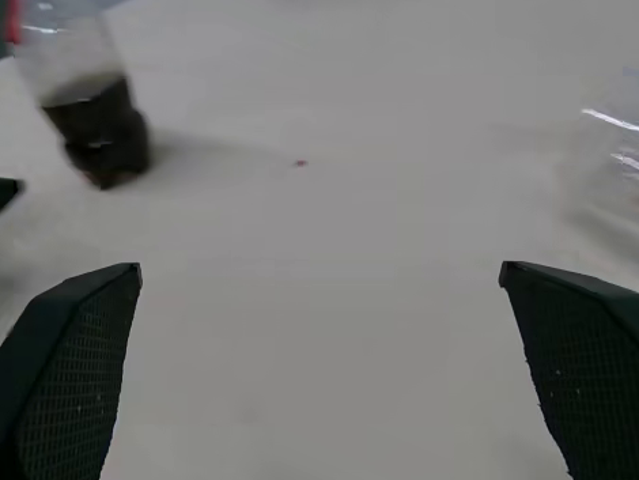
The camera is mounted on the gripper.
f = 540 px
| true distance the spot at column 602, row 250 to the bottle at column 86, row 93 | 293mm |
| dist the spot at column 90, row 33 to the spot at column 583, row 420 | 326mm |
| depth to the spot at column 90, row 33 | 309mm |
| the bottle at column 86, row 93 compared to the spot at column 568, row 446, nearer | The spot at column 568, row 446 |
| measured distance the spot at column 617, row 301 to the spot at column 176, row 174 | 322mm |
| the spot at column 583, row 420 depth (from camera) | 82mm |
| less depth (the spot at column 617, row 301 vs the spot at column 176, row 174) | The spot at column 617, row 301 |
